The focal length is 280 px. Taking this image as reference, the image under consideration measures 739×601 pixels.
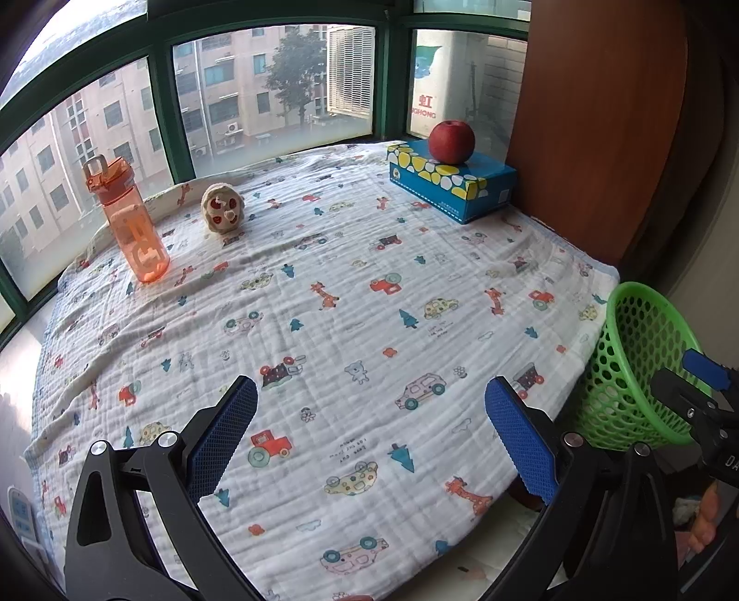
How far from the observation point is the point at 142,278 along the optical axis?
1.184 ft

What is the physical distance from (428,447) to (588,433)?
265 millimetres

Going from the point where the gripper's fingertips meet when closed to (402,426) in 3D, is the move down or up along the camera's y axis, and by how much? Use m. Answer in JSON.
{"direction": "down", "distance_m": 0.084}

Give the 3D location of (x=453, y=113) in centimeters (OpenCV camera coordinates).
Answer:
(31.0, -70.4, 88.9)

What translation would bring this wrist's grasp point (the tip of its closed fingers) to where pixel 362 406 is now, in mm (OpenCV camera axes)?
(-9, 69, 131)

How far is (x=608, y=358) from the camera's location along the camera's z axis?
25.4cm

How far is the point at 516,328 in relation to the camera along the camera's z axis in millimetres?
317

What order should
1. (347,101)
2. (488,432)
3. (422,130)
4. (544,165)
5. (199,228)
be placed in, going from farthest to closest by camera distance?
(422,130)
(347,101)
(199,228)
(544,165)
(488,432)

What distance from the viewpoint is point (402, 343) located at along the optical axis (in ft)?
1.022

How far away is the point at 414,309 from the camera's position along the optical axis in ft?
1.130

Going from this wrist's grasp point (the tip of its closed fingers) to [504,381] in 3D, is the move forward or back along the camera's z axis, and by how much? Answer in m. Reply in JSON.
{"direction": "back", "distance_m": 0.029}

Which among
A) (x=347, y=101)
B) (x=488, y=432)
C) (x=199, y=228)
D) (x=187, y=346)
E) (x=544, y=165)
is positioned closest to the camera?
(x=488, y=432)

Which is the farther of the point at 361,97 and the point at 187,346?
the point at 361,97

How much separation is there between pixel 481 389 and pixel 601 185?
1.365 ft

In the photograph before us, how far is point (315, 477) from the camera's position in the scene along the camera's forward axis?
21.1 centimetres

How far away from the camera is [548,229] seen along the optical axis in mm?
482

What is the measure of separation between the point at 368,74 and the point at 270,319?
0.777 m

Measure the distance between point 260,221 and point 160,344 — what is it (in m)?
0.284

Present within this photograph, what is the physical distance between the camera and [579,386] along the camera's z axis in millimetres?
313

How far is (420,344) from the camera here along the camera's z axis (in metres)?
0.311

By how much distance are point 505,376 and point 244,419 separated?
0.871ft

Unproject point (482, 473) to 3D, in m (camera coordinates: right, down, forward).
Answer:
(0.099, 0.156, 0.207)

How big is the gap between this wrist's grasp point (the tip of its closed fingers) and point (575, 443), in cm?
9.3

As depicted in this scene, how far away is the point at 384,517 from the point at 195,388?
23.5 centimetres

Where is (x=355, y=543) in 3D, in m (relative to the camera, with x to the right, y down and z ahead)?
(-0.013, 0.199, 0.168)

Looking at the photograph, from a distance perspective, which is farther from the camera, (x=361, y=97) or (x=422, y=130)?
(x=422, y=130)
